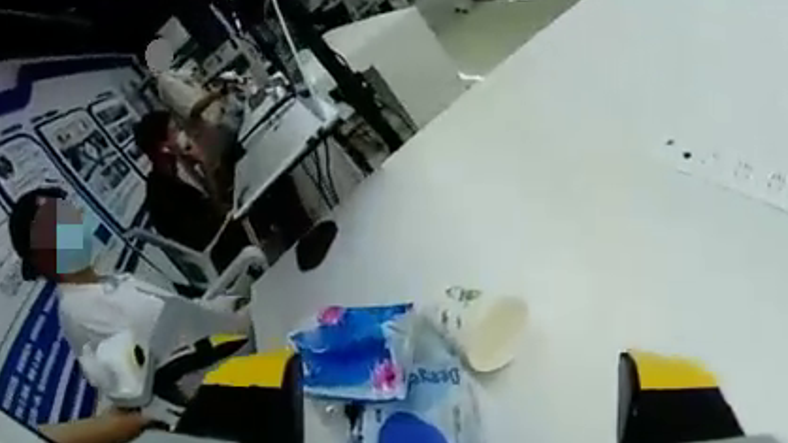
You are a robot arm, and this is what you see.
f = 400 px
Question: Is the cup narrower than 1 inch or not? Yes or no?
Answer: no

Question: Pick the flat socket strip as your reference: is the blue packet to the left or to the right in the frame?
Answer: left

Question: Which way, up or down in the image, would the flat socket strip have to slide to end up at the blue packet?
Answer: down

Question: For a robot that picked up the cup, which way would it carry it to reach the flat socket strip, left or right in the frame?
Answer: right

Question: Which direction on screen, down or up, brings the flat socket strip to the cup?
Answer: down

